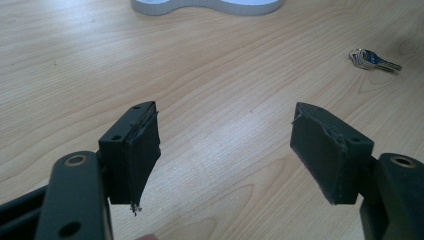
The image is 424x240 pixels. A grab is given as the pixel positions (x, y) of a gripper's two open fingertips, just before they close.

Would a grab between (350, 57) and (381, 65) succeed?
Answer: No

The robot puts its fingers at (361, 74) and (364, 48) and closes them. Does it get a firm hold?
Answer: Yes

